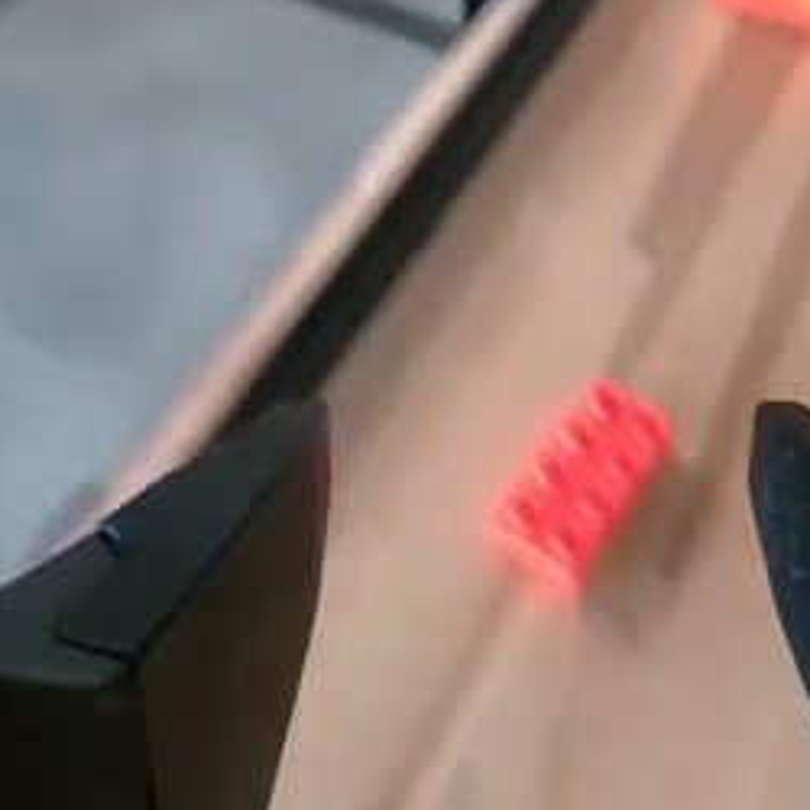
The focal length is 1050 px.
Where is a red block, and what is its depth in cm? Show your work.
Position in the image: (597, 458)
Edge pixels: (522, 569), (639, 398)
Apparent size = √((639 − 522)² + (569 − 398)²) = 207 px
Actual size ≈ 6.8 cm
Distance = focal length × actual size ÷ apparent size = 1050 × 6.8 ÷ 207 = 34.5 cm
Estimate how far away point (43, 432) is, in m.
1.376
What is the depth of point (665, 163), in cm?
44.0
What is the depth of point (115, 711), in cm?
5.4
